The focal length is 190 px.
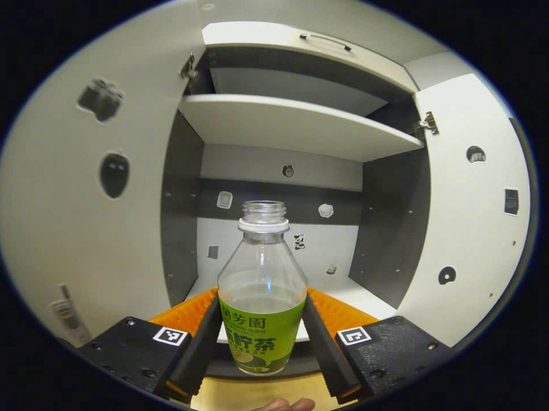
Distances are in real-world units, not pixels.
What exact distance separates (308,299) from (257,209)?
0.084 meters

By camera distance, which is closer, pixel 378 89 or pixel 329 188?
pixel 378 89

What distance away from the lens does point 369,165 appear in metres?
0.503

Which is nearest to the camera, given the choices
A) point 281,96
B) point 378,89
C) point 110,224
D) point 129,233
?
point 110,224

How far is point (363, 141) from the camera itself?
35.3 cm

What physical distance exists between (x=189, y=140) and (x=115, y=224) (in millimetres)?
268

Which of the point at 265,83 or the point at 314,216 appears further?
the point at 314,216

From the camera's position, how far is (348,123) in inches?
11.14

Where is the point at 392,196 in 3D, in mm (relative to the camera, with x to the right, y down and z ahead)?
(303, -29, 397)

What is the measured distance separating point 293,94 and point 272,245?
1.618 ft

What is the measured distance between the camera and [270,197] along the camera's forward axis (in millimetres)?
481

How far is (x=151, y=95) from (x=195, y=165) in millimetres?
282

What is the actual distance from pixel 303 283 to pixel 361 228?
0.481m

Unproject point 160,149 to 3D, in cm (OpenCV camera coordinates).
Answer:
(-13.4, -7.7, 17.9)

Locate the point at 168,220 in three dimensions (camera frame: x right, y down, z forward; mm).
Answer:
(-169, 26, 257)

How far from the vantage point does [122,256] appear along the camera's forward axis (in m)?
0.113

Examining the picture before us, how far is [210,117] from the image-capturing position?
28.6 cm

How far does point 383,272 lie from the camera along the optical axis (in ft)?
1.269

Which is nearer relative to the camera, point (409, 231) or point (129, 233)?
point (129, 233)

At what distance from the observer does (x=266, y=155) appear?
1.564 ft

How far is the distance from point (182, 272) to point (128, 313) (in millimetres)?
230

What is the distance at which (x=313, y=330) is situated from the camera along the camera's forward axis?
0.084 meters

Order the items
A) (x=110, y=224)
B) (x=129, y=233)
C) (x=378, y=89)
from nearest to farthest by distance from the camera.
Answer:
1. (x=110, y=224)
2. (x=129, y=233)
3. (x=378, y=89)
